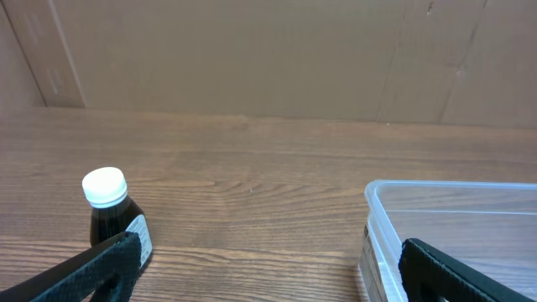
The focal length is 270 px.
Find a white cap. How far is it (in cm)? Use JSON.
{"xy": [103, 181], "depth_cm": 22.4}
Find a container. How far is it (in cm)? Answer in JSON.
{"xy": [472, 218], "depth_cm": 28.9}
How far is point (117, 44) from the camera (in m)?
0.544
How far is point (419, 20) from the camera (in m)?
0.510
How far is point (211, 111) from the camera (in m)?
0.614
